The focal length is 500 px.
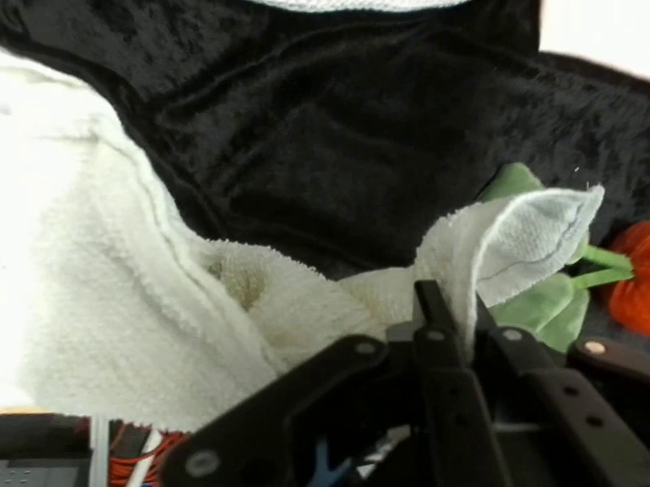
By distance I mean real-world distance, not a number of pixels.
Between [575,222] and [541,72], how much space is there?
0.18 metres

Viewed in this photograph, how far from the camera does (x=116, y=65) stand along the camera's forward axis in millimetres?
253

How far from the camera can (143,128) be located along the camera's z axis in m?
0.26

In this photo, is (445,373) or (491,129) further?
(491,129)

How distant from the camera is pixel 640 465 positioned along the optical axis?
73 mm

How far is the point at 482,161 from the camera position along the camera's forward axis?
31.9cm

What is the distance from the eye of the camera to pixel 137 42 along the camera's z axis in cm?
25.1

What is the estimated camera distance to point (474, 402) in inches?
3.65

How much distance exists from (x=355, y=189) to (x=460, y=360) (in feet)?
0.66

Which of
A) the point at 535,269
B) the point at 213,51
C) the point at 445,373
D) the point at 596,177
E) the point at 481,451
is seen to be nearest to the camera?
the point at 481,451

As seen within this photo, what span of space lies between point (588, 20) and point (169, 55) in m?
0.26

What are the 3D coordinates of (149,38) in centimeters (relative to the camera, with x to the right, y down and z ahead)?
(-8.5, -10.1, 25.1)

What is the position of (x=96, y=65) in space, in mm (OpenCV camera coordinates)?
(-111, -87, 251)

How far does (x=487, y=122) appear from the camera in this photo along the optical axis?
312 millimetres

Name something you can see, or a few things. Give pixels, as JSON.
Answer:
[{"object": "white towel", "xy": [124, 270]}]

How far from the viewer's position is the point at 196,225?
0.29m

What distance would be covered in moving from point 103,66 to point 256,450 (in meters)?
0.23

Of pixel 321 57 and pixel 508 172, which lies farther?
pixel 508 172
